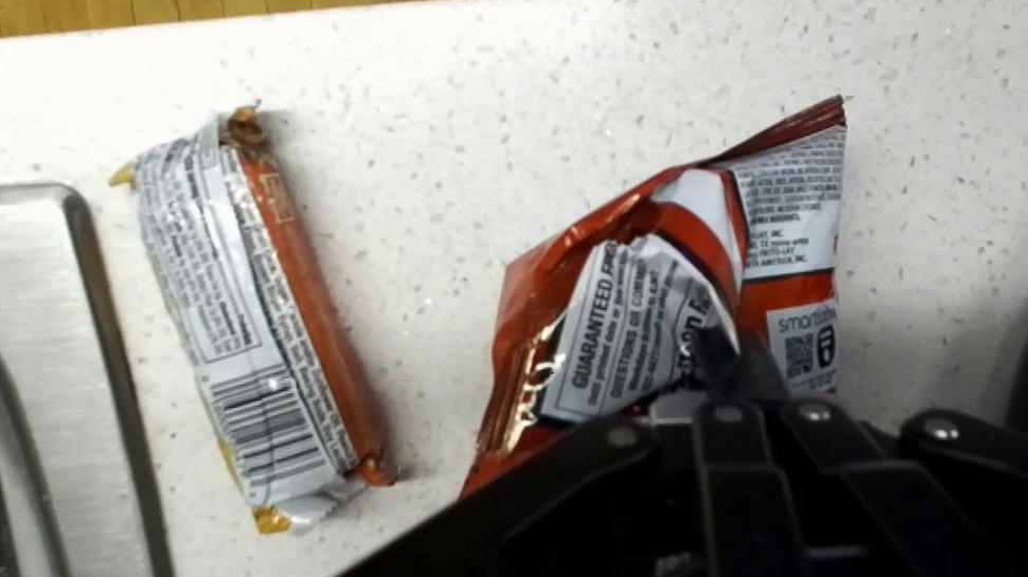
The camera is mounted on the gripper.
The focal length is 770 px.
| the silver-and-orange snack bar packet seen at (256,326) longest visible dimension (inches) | 4.6 |
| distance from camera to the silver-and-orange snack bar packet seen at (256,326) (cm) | 21.0 |
